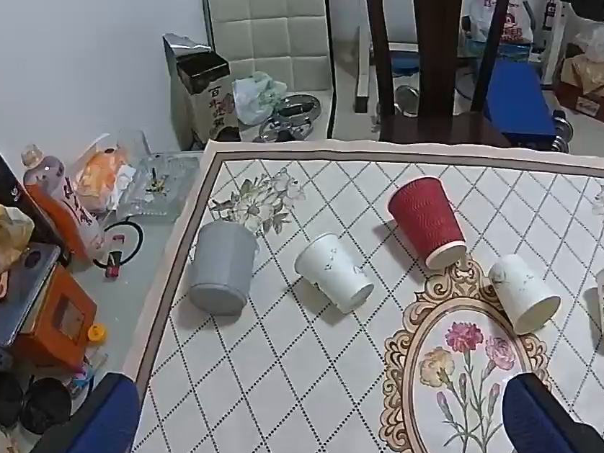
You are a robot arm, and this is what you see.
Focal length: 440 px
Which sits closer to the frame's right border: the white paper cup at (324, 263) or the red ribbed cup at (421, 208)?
the red ribbed cup
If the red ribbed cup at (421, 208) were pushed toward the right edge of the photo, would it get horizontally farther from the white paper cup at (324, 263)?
yes
